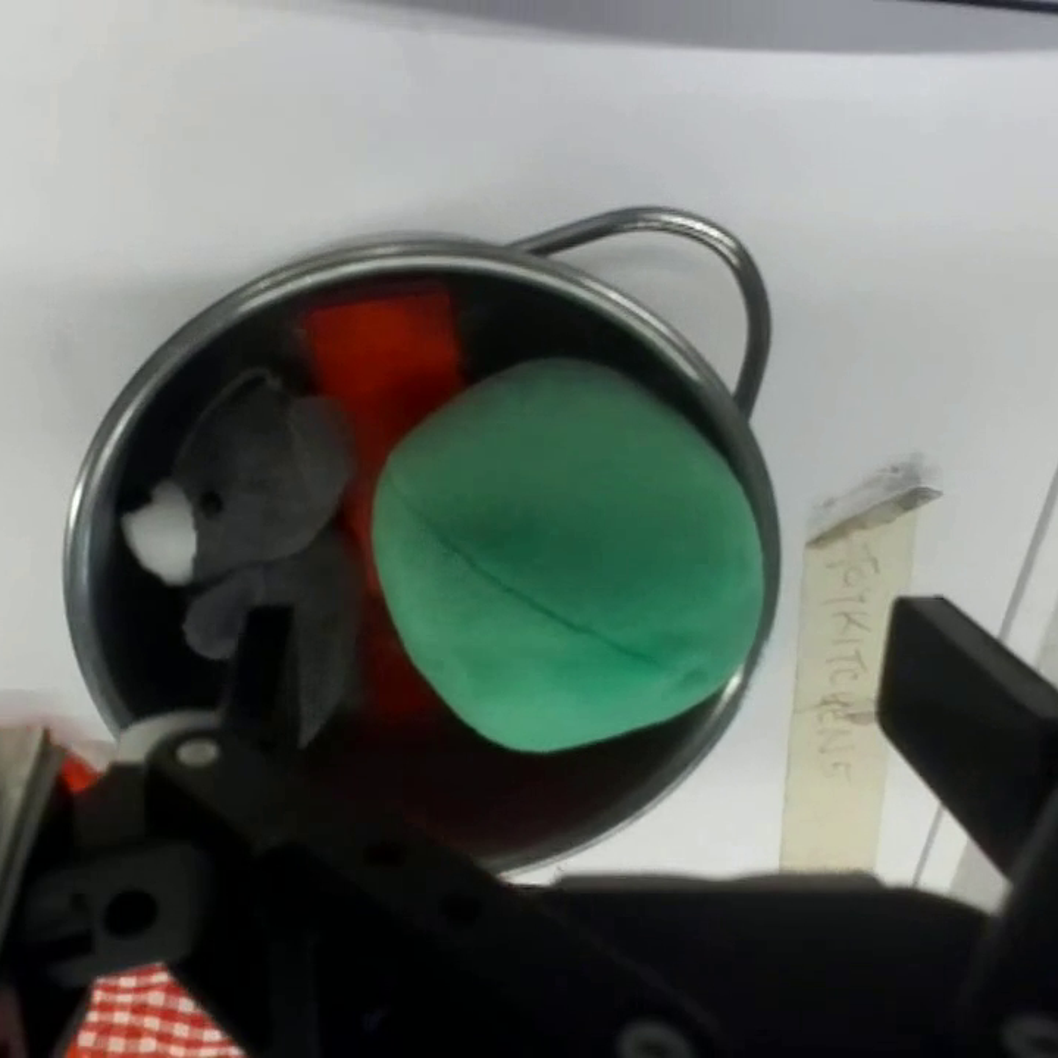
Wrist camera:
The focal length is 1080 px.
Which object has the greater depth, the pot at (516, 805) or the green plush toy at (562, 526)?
the pot
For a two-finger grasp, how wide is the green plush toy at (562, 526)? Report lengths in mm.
Close to 58 millimeters.
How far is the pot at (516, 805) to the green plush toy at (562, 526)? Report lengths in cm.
It comes to 7.4 centimeters.
